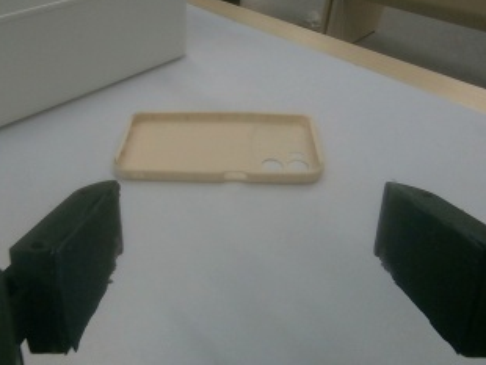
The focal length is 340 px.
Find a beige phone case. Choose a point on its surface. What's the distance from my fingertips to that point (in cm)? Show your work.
Where the fingertips would meet: pixel (244, 196), depth ≈ 11.2 cm
Beige phone case: pixel (253, 148), depth ≈ 29.5 cm
Forward = object depth - fingertip depth = 29.5 - 11.2 = 18.3 cm
Right of the fingertips ≈ 2.2 cm
Down from the fingertips ≈ -3.2 cm
Straight-line distance = √(forward² + right² + down²) = √(18.3² + 2.2² + (-3.2)²) = 18.7 cm
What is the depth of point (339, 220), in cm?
23.9
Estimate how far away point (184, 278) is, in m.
0.211
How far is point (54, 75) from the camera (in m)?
0.321
